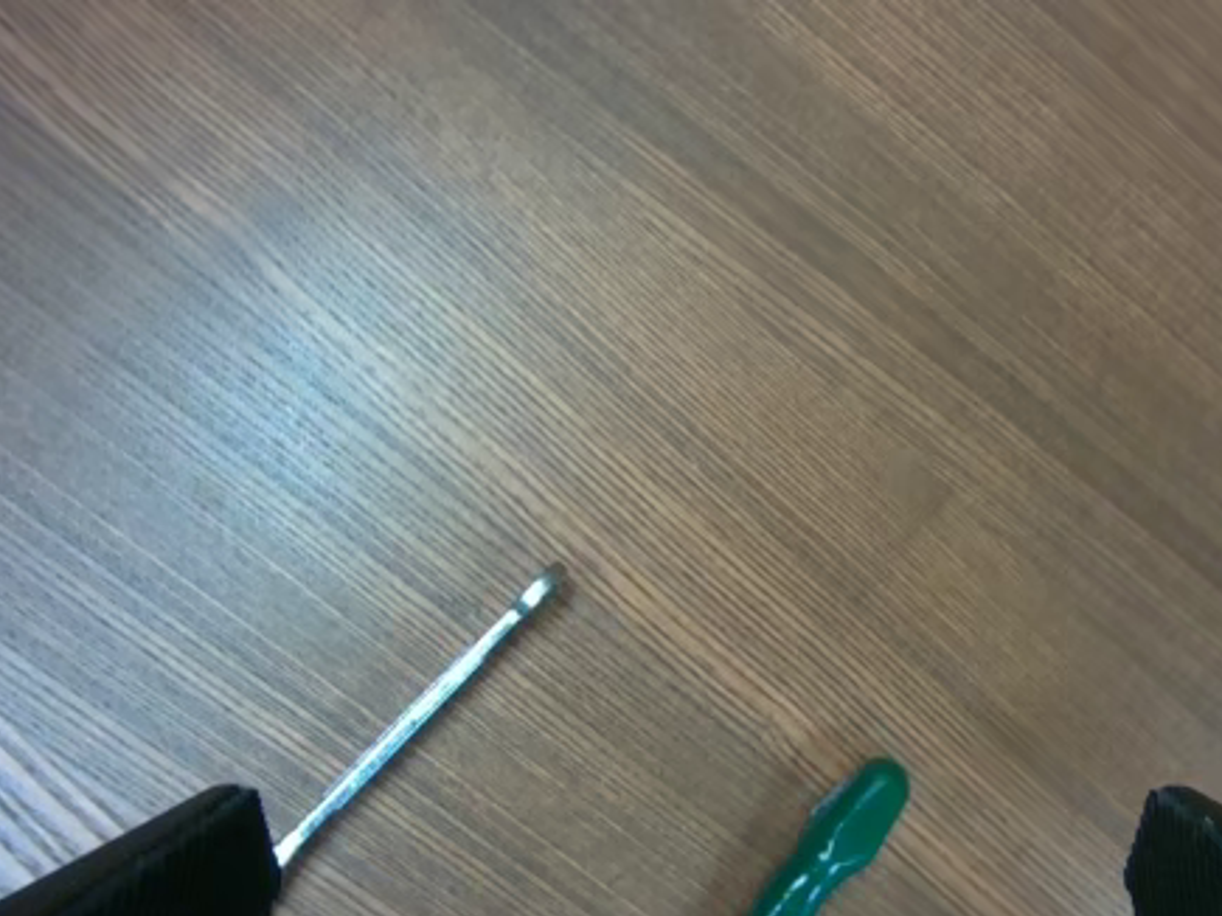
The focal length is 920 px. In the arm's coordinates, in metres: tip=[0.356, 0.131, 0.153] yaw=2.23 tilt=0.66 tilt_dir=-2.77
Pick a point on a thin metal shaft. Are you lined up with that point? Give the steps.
Thin metal shaft: pixel (543, 591)
Going straight down, the gripper lands at: (577, 729)
Gap right in the picture ≈ -0.011 m
Gap up in the picture ≈ 0.038 m
Picture right, in the arm's axes = (cos(yaw), sin(yaw)) = (cos(2.23), sin(2.23)) = (-0.612, 0.790)
Picture up, in the arm's axes = (-sin(yaw), cos(yaw)) = (-0.790, -0.612)
Move = gap right * picture right + gap up * picture up = -0.011 * (-0.612, 0.790) + 0.038 * (-0.790, -0.612) = (-0.023, -0.032) m
New position = tip + move = (0.356, 0.131) + (-0.023, -0.032) = (0.333, 0.099) m
Length of the move = sqrt((-0.023)^2 + (-0.032)^2) = 0.039 m
Lined up (within 0.02 m)? 0.039 >= 0.02, so no
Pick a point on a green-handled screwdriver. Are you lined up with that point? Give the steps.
Green-handled screwdriver: pixel (855, 816)
Going straight down, the gripper lands at: (577, 729)
Gap right in the picture ≈ 0.078 m
Gap up in the picture ≈ -0.024 m
Picture right, in the arm's axes = (cos(yaw), sin(yaw)) = (cos(2.23), sin(2.23)) = (-0.612, 0.790)
Picture up, in the arm's axes = (-sin(yaw), cos(yaw)) = (-0.790, -0.612)
Move = gap right * picture right + gap up * picture up = 0.078 * (-0.612, 0.790) + (-0.024) * (-0.790, -0.612) = (-0.029, 0.076) m
New position = tip + move = (0.356, 0.131) + (-0.029, 0.076) = (0.327, 0.207) m
Length of the move = sqrt((-0.029)^2 + 0.076^2) = 0.081 m
Lined up (within 0.02 m)? 0.081 >= 0.02, so no
